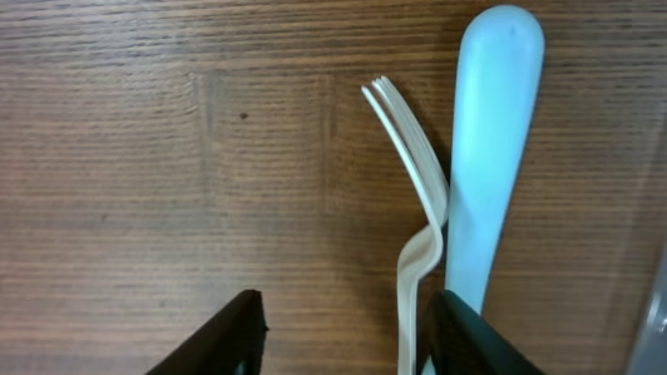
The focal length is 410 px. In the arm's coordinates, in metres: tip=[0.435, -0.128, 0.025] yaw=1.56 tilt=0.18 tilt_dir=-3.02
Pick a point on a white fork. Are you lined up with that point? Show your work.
White fork: at (419, 257)
Going straight down, the gripper lands at: (351, 239)
Offset right in the image ≈ 0.021 m
Offset up in the image ≈ -0.004 m
Image right, in the arm's axes = (cos(yaw), sin(yaw)) = (cos(1.56), sin(1.56)) = (0.011, 1.000)
Image up, in the arm's axes = (-sin(yaw), cos(yaw)) = (-1.000, 0.011)
Move = offset right × image right + offset up × image up = 0.021 × (0.011, 1.000) + (-0.004) × (-1.000, 0.011) = (0.004, 0.021) m
New position = tip + move = (0.435, -0.128) + (0.004, 0.021) = (0.439, -0.107) m
Length of the move = √(0.004² + 0.021²) = 0.021 m
Lined up (within 0.02 m)? 0.021 ≥ 0.02, so no
